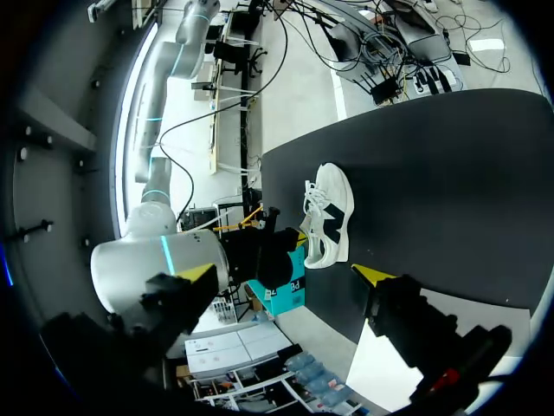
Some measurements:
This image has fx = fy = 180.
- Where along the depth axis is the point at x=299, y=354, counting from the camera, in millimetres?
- about 2109 millimetres
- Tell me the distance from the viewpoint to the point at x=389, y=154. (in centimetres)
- about 34.6 centimetres
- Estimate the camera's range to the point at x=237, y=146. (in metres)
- about 3.393 metres
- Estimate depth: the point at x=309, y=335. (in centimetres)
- about 205.8 centimetres
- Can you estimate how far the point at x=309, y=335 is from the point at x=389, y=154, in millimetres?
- about 2613 millimetres
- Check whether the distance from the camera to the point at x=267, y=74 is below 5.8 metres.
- yes
